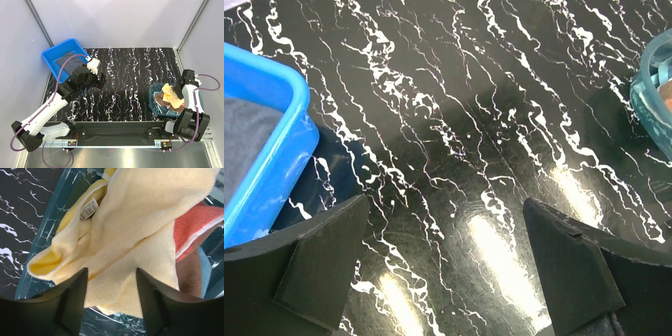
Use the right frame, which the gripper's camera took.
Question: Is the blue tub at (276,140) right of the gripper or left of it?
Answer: left

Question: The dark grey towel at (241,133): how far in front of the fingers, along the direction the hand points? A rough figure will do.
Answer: 0.22 metres

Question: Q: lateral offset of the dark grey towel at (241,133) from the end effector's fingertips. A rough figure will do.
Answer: left 0.31 metres

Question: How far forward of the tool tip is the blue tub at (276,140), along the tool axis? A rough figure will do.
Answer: 0.13 metres

